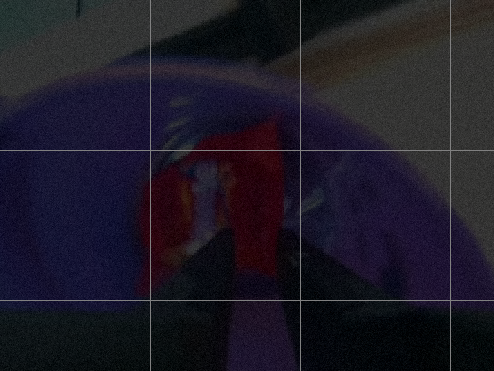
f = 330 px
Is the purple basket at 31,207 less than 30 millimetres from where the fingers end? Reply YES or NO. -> NO
